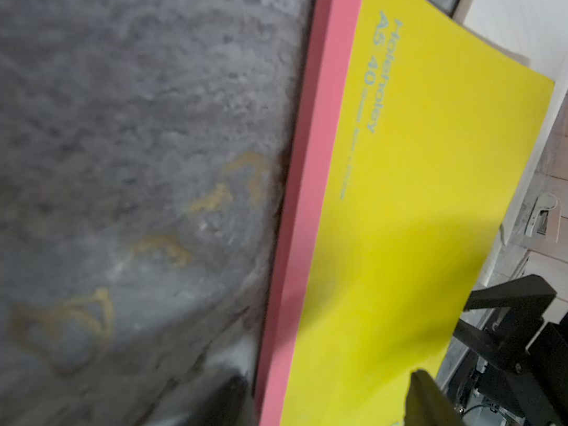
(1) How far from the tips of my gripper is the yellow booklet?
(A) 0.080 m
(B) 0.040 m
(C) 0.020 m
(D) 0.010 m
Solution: A
